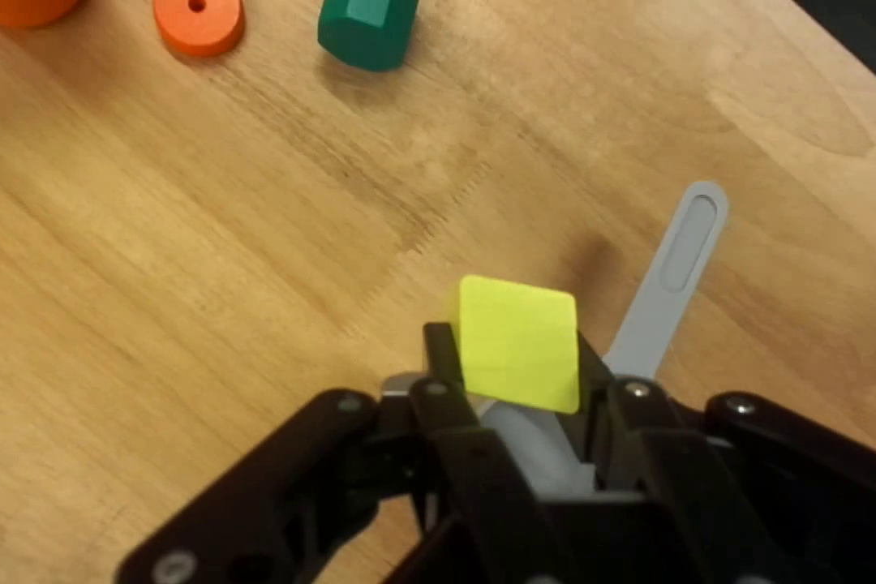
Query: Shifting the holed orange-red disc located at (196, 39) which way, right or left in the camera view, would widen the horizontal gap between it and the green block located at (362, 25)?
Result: Left
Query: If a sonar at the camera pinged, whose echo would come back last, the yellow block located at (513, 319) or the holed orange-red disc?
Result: The holed orange-red disc
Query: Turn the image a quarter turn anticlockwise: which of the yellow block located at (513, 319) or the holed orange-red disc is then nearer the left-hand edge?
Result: The holed orange-red disc
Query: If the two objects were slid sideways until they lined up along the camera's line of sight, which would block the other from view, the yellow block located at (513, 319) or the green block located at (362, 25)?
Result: The yellow block
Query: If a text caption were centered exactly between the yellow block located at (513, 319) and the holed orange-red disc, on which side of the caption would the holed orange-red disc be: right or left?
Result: Left
